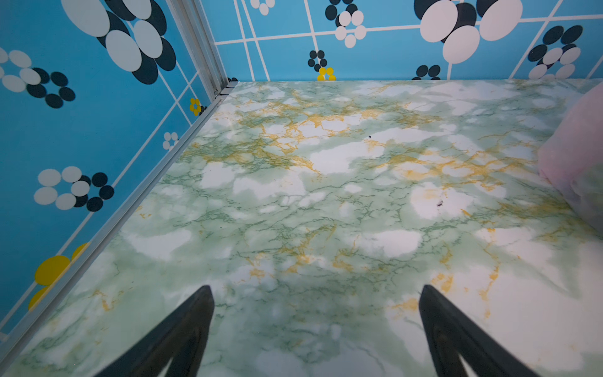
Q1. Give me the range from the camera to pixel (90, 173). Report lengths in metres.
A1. 0.26 metres

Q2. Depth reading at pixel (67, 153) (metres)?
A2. 0.24 metres

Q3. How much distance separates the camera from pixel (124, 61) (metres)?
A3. 0.29 metres

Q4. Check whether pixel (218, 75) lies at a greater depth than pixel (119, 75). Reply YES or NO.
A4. YES

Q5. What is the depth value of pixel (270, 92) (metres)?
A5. 0.38 metres

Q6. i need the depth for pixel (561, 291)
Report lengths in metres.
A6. 0.15 metres

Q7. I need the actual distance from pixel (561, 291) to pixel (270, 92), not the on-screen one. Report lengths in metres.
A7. 0.41 metres

